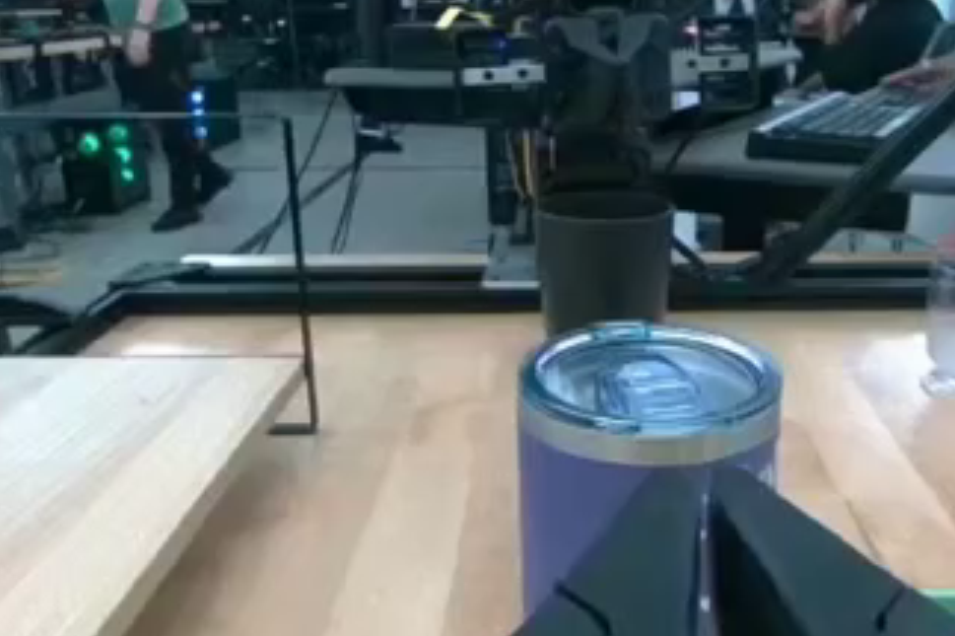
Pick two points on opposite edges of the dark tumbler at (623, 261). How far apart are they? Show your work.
Physical size: about 6.9 cm
Endpoints: (539, 261), (669, 261)
Apparent size = 669 - 539 = 130 px
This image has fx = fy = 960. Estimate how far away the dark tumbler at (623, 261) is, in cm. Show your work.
Depth = focal length * physical size / apparent size = 960 * 6.9 / 130 = 51.0 cm
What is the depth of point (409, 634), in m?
0.38
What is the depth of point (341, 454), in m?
0.53
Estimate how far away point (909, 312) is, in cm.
75.8
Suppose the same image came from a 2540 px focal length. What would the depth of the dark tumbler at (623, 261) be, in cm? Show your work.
Depth = focal length * physical size / apparent size = 2540 * 6.9 / 130 = 134.8 cm
